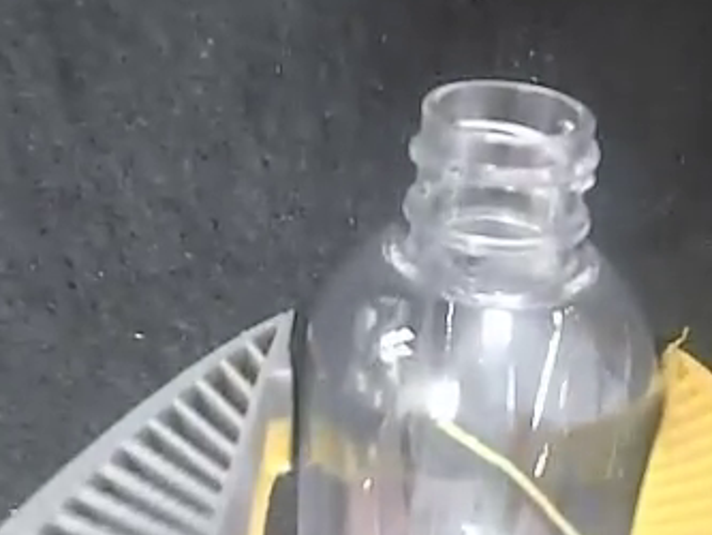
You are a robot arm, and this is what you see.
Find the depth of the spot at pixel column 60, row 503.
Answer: 3.8 inches
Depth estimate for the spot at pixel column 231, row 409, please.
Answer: 4.5 inches
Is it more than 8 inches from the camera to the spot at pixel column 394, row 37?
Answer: no
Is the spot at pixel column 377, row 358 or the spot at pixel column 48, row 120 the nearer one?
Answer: the spot at pixel column 377, row 358
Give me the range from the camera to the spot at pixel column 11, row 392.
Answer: 7.0 inches
